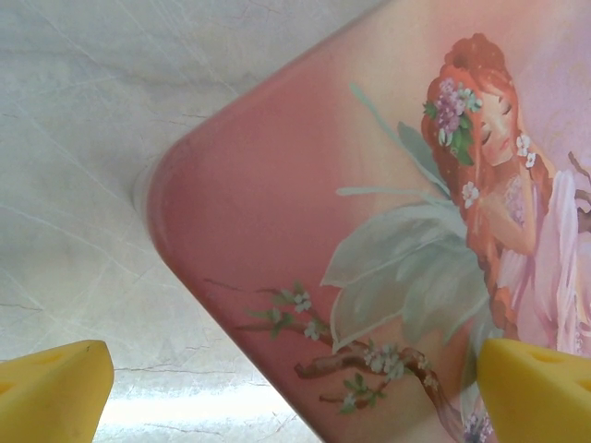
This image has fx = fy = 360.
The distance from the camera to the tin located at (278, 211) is 70 millimeters.
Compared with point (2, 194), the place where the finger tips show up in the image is lower.
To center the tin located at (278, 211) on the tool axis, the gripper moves 3 millimeters to the left and 43 millimeters up.
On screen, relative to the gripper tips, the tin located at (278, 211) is higher.
